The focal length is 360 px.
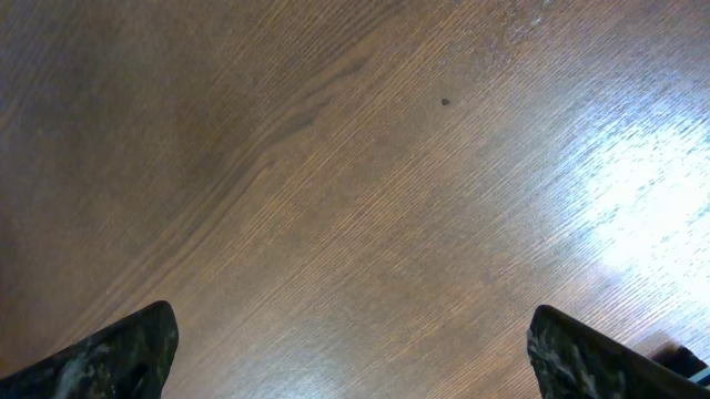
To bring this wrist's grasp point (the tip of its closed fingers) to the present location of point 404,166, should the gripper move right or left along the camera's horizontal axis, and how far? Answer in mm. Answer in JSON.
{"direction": "right", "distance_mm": 38}

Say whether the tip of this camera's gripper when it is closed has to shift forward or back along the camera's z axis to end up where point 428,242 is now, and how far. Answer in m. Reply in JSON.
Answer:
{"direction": "forward", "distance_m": 0.180}

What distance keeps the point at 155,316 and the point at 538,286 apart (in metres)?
0.270

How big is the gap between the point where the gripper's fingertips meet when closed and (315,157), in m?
0.188

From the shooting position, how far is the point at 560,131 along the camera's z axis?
246 millimetres

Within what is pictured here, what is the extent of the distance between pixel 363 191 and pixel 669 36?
0.220 metres

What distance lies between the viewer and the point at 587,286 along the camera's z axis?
270 millimetres

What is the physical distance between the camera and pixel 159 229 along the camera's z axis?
0.297 m

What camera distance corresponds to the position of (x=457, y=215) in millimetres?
267

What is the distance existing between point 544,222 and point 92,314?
39.2 cm

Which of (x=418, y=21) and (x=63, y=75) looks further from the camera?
(x=63, y=75)

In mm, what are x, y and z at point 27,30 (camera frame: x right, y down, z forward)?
(-245, -127, 270)

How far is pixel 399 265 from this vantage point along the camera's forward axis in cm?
28.1

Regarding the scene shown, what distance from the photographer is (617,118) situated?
9.46 inches

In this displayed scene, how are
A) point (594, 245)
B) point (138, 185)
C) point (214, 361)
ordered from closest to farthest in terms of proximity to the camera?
point (594, 245) < point (138, 185) < point (214, 361)

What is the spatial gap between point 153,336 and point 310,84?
20.7 cm

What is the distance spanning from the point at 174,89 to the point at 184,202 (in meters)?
0.088

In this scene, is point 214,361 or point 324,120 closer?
point 324,120

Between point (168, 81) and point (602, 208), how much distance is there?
1.086 ft

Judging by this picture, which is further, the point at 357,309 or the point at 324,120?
the point at 357,309

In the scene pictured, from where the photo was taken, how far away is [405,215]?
27.2 cm

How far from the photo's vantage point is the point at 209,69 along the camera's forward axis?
262 mm

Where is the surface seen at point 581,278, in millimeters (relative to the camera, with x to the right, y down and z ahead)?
(173, 61, 269)

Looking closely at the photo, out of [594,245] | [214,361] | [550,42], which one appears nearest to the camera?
[550,42]

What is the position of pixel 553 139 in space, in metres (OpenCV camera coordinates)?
(0.139, -0.041, 0.248)

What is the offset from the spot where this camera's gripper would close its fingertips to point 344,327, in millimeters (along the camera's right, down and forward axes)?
(-6, 73, 204)

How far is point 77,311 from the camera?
1.068 ft
